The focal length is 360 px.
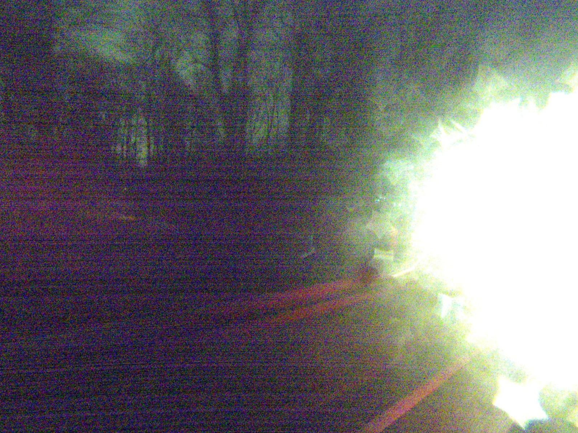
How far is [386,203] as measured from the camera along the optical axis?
40.9ft

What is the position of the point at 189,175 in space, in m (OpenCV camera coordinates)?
(-6.90, -2.77, 24.51)

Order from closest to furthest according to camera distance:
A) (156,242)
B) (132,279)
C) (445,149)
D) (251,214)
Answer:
1. (251,214)
2. (132,279)
3. (156,242)
4. (445,149)

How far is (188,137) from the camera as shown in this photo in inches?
1099

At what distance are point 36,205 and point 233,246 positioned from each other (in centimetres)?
446

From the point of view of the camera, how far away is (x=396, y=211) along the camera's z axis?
487 inches

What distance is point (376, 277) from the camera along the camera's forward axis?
11.8 meters

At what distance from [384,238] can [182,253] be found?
11.5 meters

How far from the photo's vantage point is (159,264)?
18071 millimetres

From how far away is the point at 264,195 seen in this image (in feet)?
27.4

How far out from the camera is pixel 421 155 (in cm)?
2958

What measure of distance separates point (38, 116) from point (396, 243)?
35.4 feet

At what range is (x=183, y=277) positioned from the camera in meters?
13.9

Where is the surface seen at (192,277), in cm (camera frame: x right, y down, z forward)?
(-442, 269, 1619)

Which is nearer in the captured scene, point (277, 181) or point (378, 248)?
point (277, 181)

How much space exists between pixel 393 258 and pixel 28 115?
1085cm

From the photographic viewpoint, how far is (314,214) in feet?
30.2

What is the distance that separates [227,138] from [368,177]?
1567cm

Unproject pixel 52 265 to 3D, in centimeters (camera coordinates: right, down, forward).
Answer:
(-545, 109, 791)

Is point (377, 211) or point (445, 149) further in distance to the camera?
point (445, 149)

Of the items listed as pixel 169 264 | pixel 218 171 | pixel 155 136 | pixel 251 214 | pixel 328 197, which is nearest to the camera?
pixel 251 214

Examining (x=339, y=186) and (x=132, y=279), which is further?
(x=132, y=279)

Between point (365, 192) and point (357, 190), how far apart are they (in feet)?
0.93
